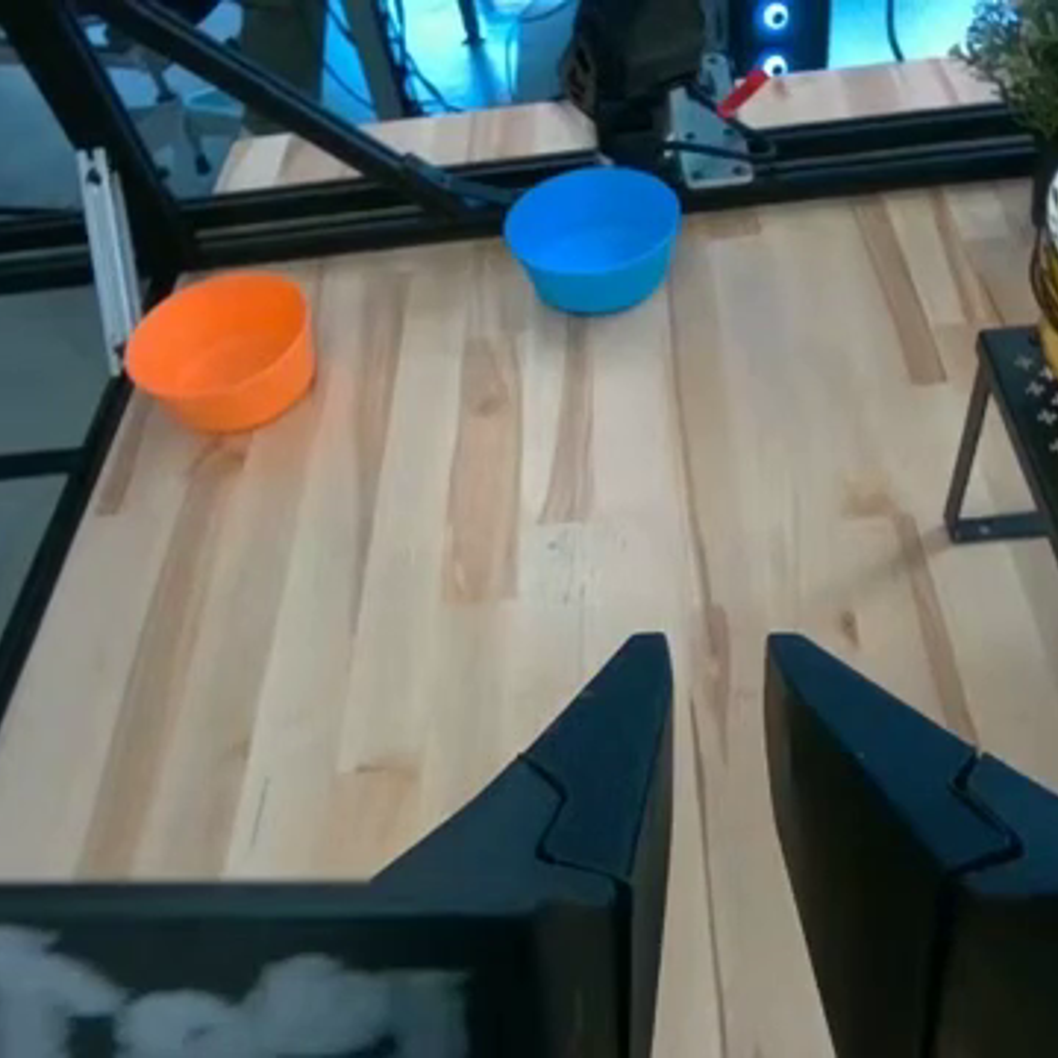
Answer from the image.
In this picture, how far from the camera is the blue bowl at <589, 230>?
68.9 cm.

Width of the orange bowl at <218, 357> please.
11.9 cm.

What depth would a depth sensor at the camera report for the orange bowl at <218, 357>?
64.4 cm.

